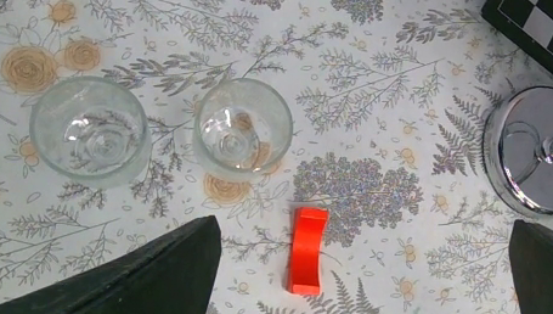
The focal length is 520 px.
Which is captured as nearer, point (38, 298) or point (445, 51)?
point (38, 298)

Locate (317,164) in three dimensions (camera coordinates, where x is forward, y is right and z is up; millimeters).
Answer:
(497, 41, -8)

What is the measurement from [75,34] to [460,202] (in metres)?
0.387

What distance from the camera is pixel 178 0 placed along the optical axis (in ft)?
1.629

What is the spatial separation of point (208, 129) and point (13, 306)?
0.340 m

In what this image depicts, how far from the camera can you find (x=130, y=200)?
465 mm

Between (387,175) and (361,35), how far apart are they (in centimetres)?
14.3

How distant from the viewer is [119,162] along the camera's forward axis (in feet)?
1.449

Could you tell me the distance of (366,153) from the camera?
507mm

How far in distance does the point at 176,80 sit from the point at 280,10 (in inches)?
4.71

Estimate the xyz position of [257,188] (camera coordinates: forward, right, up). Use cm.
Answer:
(48.4, -1.5, -2.8)

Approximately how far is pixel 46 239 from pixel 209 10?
23.8 centimetres

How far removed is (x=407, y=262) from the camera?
1.635 ft

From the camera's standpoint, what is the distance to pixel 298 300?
1.563 feet

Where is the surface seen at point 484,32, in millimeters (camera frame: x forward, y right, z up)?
(550, 229, 139)

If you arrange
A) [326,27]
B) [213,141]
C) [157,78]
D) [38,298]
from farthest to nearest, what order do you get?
[326,27]
[157,78]
[213,141]
[38,298]

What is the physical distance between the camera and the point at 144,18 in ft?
1.603

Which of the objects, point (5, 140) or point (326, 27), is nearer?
point (5, 140)

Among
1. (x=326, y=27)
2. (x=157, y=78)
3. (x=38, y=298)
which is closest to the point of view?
(x=38, y=298)

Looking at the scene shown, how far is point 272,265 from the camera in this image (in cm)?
47.7

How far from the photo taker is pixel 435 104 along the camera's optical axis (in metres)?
0.527

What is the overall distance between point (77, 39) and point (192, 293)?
0.392 meters
